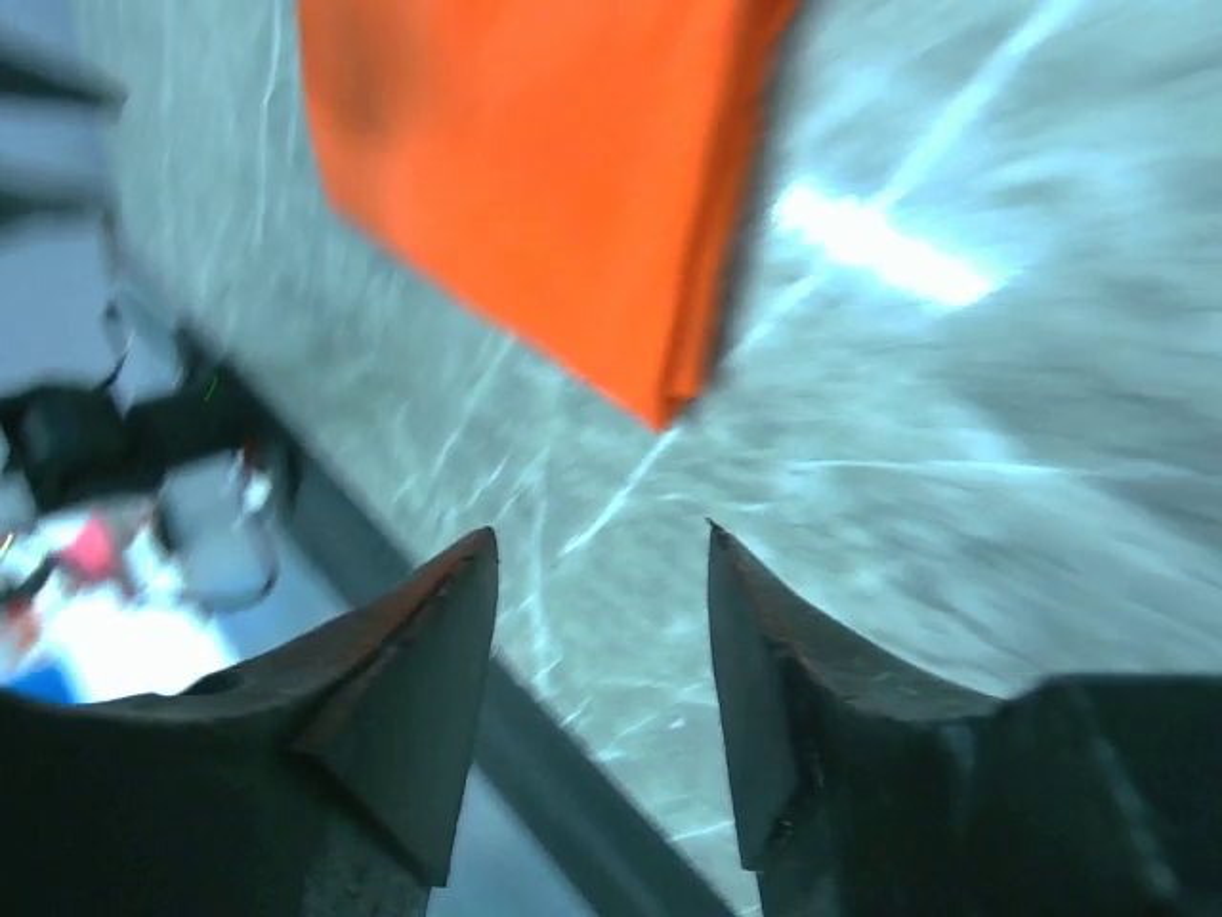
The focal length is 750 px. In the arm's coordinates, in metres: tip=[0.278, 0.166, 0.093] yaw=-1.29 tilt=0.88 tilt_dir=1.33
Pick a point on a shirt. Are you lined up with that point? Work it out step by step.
Shirt: pixel (573, 201)
Going straight down, the gripper lands at: (843, 419)
Error right in the image ≈ -0.085 m
Error up in the image ≈ 0.049 m
Image right, in the arm's axes = (cos(yaw), sin(yaw)) = (cos(-1.29), sin(-1.29)) = (0.277, -0.961)
Image up, in the arm's axes = (-sin(yaw), cos(yaw)) = (0.961, 0.277)
Move = error right × image right + error up × image up = -0.085 × (0.277, -0.961) + 0.049 × (0.961, 0.277) = (0.024, 0.095) m
New position = tip + move = (0.278, 0.166) + (0.024, 0.095) = (0.302, 0.261) m
Length of the move = √(0.024² + 0.095²) = 0.098 m
Lined up (within 0.02 m)? 0.098 ≥ 0.02, so no
